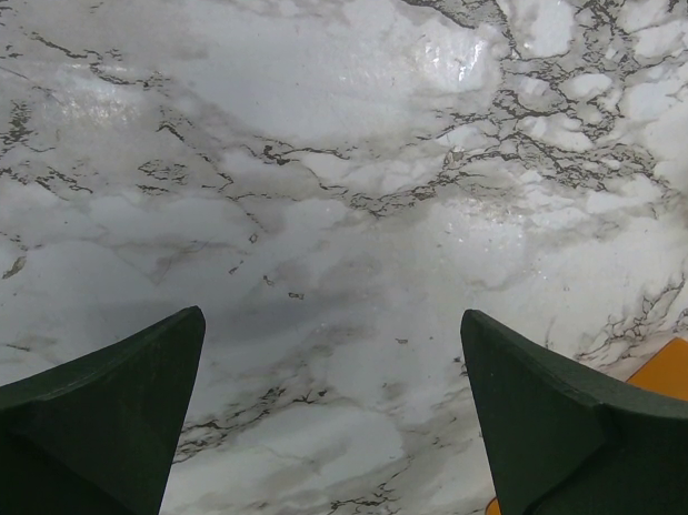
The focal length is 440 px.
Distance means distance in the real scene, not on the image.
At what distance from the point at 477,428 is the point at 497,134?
14.8 centimetres

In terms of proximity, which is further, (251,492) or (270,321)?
(251,492)

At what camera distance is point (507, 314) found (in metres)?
0.207

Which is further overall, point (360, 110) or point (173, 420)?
point (360, 110)

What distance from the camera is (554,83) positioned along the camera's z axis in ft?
0.581

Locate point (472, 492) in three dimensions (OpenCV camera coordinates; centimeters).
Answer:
(7.2, 13.2, 23.9)

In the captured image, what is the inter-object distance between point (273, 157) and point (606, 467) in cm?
12.7

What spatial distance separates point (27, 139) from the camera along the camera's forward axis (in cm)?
12.8

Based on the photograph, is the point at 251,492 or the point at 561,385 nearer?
the point at 561,385

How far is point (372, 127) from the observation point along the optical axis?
0.523 ft

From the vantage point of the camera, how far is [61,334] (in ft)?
0.484

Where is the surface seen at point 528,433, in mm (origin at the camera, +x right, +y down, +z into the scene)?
(40, 38, 92)

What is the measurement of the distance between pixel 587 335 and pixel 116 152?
0.234 metres

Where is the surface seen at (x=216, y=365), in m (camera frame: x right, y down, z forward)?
(-0.049, 0.042, 0.168)

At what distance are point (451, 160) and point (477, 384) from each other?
89 millimetres

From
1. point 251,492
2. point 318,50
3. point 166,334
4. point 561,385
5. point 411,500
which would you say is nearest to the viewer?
point 561,385

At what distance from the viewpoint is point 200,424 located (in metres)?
0.174

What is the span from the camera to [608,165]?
199 millimetres

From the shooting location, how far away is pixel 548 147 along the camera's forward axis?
18.6 centimetres

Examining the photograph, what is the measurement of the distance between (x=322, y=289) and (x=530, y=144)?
0.106 meters

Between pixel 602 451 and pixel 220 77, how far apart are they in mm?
139

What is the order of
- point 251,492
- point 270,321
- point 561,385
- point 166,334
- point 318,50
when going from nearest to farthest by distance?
point 561,385, point 166,334, point 318,50, point 270,321, point 251,492

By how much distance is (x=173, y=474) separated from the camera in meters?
0.177
